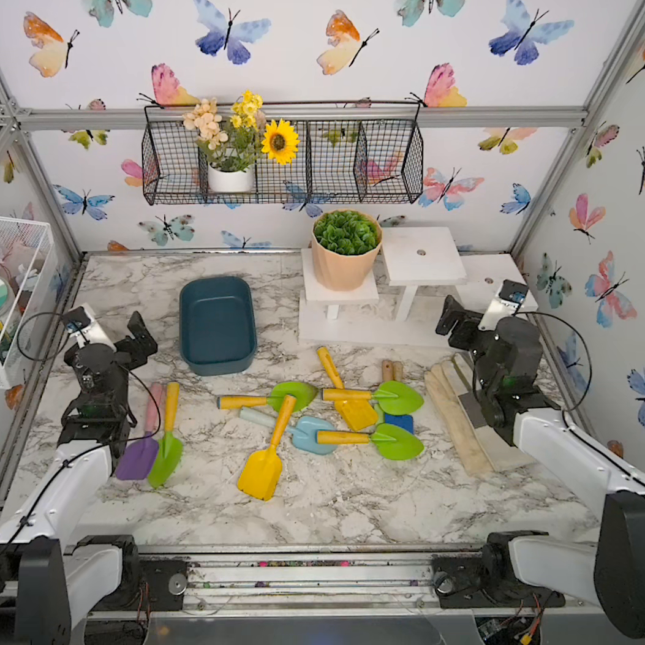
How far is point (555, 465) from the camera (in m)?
0.554
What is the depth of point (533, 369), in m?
0.646
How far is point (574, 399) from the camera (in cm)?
102.3
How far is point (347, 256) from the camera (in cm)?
84.8
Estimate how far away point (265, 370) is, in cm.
101.3
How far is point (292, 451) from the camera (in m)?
0.900
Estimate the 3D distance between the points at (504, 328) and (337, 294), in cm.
34.4
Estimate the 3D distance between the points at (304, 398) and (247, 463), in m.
0.177
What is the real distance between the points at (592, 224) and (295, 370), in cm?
70.0
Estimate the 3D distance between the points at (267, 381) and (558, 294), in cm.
71.9
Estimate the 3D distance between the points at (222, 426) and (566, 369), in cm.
79.4
